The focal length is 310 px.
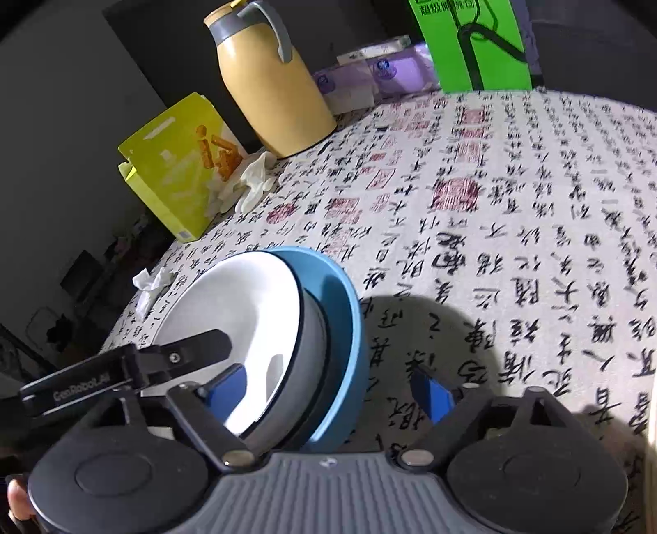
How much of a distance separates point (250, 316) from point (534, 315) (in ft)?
0.602

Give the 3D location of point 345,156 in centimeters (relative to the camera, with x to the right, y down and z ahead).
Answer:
(2.3, -20.6, 41.4)

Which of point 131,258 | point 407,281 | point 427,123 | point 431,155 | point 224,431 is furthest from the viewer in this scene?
point 131,258

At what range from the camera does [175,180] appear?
410mm

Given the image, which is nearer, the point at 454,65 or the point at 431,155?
the point at 431,155

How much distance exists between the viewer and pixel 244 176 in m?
0.439

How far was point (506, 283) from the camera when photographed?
0.188 m

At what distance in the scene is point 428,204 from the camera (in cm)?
27.4

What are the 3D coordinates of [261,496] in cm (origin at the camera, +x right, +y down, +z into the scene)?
(-1.2, 3.7, 4.7)

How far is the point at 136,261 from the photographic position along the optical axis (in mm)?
1615

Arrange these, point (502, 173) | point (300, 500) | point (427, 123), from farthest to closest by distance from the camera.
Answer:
point (427, 123)
point (502, 173)
point (300, 500)

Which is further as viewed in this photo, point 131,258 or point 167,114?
point 131,258

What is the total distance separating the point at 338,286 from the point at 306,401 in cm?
5.6

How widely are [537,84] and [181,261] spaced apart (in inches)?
27.39

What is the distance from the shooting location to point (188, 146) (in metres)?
0.426

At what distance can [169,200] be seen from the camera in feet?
1.332

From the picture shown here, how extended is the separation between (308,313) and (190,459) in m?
0.080

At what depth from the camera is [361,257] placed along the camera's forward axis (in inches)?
10.52

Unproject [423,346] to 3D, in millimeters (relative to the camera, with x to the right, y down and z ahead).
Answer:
(61, 32, 191)

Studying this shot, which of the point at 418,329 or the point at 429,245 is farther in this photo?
the point at 429,245

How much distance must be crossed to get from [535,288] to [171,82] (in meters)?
3.019

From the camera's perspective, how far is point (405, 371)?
0.607 feet

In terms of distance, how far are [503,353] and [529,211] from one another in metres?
0.138
